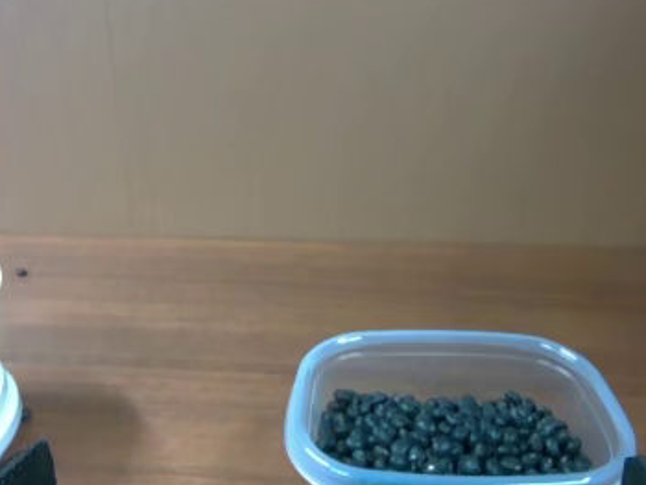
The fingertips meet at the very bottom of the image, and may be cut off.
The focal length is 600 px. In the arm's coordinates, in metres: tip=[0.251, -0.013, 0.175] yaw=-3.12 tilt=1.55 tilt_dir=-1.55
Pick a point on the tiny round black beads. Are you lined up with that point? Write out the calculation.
Tiny round black beads: pixel (454, 434)
Where the gripper would land if lowered straight down: below the image
Error right in the image ≈ 0.054 m
Error up in the image ≈ 0.156 m
Image right, in the arm's axes = (cos(yaw), sin(yaw)) = (cos(-3.12), sin(-3.12)) = (-1.000, -0.022)
Image up, in the arm's axes = (-sin(yaw), cos(yaw)) = (0.022, -1.000)
Move = error right × image right + error up × image up = 0.054 × (-1.000, -0.022) + 0.156 × (0.022, -1.000) = (-0.051, -0.157) m
Goal = tip + move = (0.251, -0.013) + (-0.051, -0.157) = (0.200, -0.170) m
Distance to move = √((-0.051)² + (-0.157)²) = 0.165 m
Lined up (within 0.02 m)? 0.165 ≥ 0.02, so no
